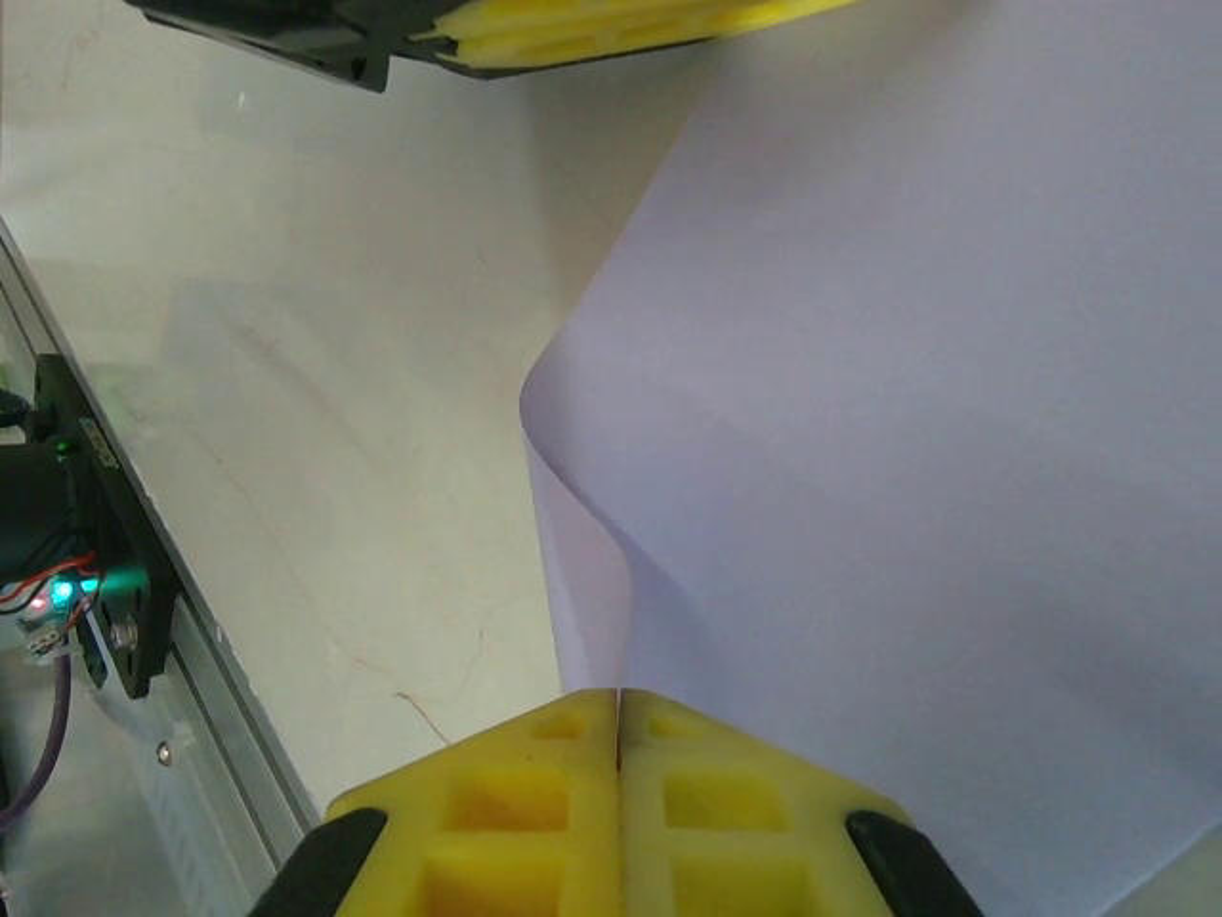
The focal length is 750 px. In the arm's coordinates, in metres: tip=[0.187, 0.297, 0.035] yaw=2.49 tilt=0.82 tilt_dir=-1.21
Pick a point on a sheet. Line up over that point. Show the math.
Sheet: pixel (917, 421)
Going straight down, the gripper lands at: (734, 674)
Offset right in the image ≈ 0.027 m
Offset up in the image ≈ 0.038 m
Image right, in the arm's axes = (cos(yaw), sin(yaw)) = (cos(2.49), sin(2.49)) = (-0.795, 0.606)
Image up, in the arm's axes = (-sin(yaw), cos(yaw)) = (-0.606, -0.795)
Move = offset right × image right + offset up × image up = 0.027 × (-0.795, 0.606) + 0.038 × (-0.606, -0.795) = (-0.044, -0.014) m
Goal = tip + move = (0.187, 0.297) + (-0.044, -0.014) = (0.143, 0.283) m
Length of the move = √((-0.044)² + (-0.014)²) = 0.046 m
Lined up before moving (within 0.02 m)? 0.046 ≥ 0.02, so no
